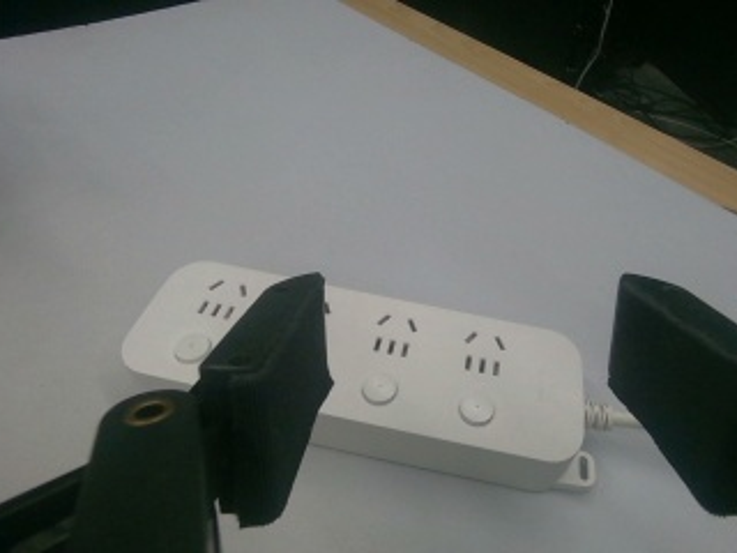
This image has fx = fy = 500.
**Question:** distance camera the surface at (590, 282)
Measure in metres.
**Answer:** Around 0.299 metres.

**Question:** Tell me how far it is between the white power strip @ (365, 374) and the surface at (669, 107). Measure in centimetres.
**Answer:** Around 230.1 centimetres.

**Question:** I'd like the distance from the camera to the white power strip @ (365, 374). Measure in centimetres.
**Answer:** Around 21.8 centimetres.

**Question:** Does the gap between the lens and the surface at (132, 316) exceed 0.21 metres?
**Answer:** Yes.

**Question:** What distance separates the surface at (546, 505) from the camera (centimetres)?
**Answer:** Around 21.0 centimetres.

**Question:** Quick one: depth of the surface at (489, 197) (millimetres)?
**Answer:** Around 354 millimetres.

